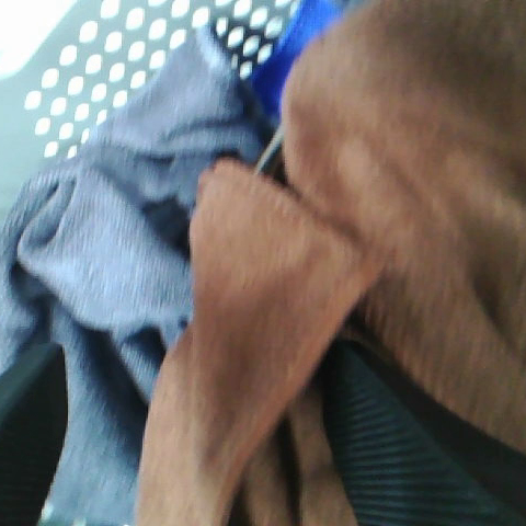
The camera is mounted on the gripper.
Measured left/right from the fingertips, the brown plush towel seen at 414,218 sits 5 cm right.
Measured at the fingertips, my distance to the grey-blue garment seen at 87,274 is 6 cm.
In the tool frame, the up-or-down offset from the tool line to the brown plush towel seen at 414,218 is 3 cm up.
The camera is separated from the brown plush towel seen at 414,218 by 12 cm.
